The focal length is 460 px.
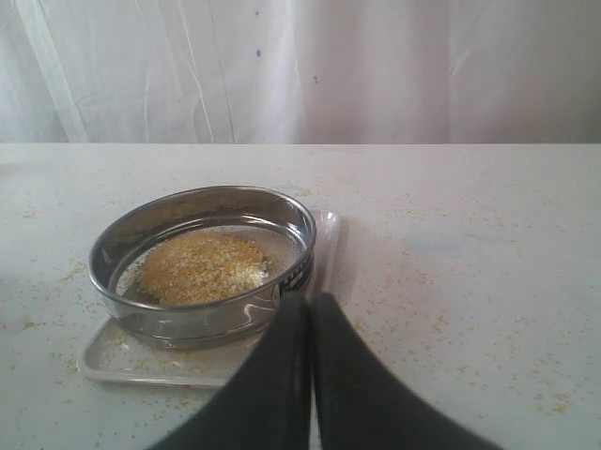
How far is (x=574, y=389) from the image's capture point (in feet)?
1.005

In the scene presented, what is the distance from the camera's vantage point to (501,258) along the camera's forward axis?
0.441 meters

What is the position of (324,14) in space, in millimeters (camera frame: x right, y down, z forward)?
(40, -303, 739)

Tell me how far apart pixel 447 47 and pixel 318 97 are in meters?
0.221

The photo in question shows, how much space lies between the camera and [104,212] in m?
0.630

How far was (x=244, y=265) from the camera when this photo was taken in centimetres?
44.6

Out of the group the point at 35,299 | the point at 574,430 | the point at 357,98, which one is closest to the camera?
the point at 574,430

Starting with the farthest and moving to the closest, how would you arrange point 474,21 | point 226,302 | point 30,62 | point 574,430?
point 30,62
point 474,21
point 226,302
point 574,430

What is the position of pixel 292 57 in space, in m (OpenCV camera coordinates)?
(-0.012, -0.251, 0.787)

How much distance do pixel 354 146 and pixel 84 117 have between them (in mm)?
585

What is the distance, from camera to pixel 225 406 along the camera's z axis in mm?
70

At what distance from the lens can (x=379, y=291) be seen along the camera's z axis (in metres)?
0.417

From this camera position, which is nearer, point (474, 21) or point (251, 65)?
point (474, 21)

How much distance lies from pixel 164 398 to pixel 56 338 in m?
0.138

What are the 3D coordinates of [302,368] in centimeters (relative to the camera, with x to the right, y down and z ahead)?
(0.1, 3.0, 8.6)

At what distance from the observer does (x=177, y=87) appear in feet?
2.874

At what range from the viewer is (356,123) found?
0.811 meters

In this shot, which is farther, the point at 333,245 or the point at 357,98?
the point at 357,98

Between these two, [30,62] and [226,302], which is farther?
[30,62]

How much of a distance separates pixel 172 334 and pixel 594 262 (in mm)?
374

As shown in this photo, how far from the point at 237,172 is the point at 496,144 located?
0.391 meters

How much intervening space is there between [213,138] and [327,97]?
9.74 inches

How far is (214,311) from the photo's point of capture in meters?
0.349
